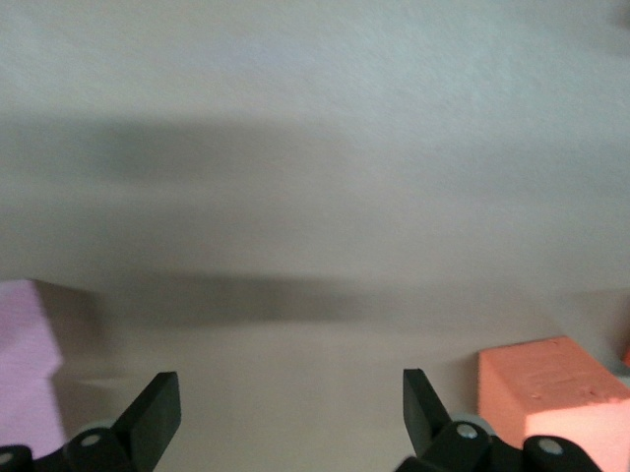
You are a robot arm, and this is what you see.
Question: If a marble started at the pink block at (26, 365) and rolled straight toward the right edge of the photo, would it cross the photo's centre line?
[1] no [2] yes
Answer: [2] yes

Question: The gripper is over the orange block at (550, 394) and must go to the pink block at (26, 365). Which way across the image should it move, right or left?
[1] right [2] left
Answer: [2] left

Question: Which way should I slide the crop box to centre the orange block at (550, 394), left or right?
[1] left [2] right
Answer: [2] right

